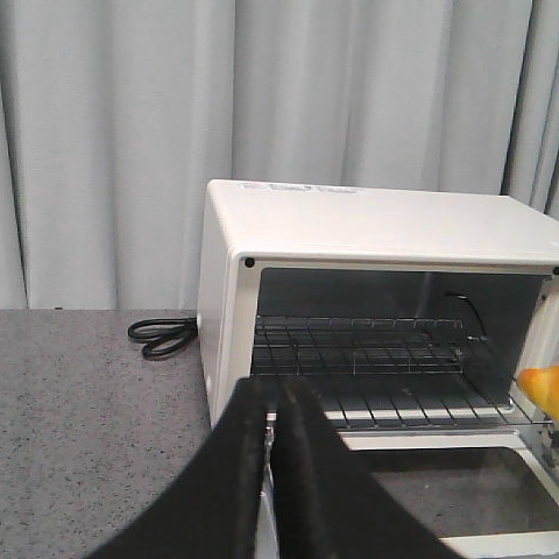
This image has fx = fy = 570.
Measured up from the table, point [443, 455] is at 0.000m.
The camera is 0.359m above the table.
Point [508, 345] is 0.093m above the table.
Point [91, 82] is 0.277m above the table.
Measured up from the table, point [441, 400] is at 0.039m.
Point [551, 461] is 0.040m above the table.
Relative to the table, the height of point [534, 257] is 0.206m.
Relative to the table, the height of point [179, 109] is 0.255m.
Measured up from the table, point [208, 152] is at 0.210m.
